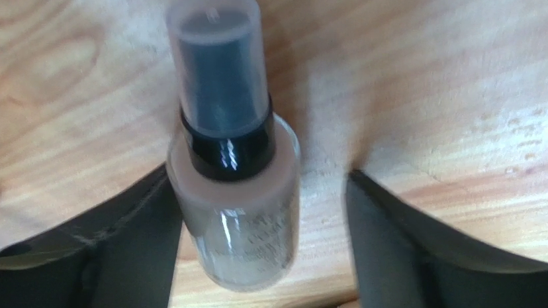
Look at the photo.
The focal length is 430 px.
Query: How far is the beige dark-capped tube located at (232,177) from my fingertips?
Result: 1.7 in.
